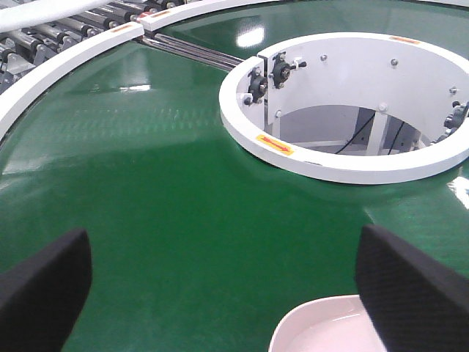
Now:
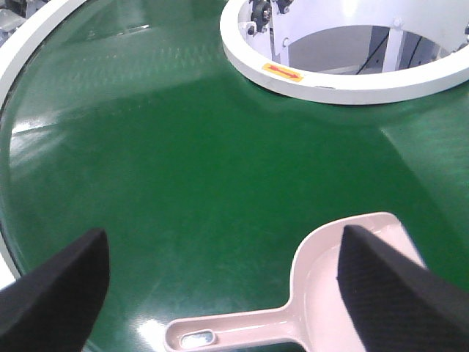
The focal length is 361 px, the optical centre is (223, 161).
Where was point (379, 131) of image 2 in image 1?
[362, 211]
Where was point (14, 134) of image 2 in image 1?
[4, 176]
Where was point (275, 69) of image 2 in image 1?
[267, 140]
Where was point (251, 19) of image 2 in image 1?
[248, 91]
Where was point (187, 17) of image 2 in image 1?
[189, 82]
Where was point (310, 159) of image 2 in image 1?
[295, 231]
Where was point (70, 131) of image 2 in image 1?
[61, 179]
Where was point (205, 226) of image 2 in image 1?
[185, 291]
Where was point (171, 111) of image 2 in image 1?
[164, 169]
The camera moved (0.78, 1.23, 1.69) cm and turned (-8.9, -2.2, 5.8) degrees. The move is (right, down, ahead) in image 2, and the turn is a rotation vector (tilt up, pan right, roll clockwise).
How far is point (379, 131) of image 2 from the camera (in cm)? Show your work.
In image 1: (362, 211)
Lens distortion: small
With the camera's turn undone = (362, 211) rotated by (8.9, 2.2, -5.8) degrees = (379, 140)
Shift in y = 140 - 131 = 9 px, too small to triangulate
Depth by eye ≈ 55.9 cm
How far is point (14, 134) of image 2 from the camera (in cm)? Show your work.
In image 1: (4, 176)
Lens distortion: small
With the camera's turn undone = (4, 176) rotated by (8.9, 2.2, -5.8) degrees = (22, 141)
Shift in x = 22 - 14 = 8 px, too small to triangulate
Depth by eye ≈ 71.3 cm
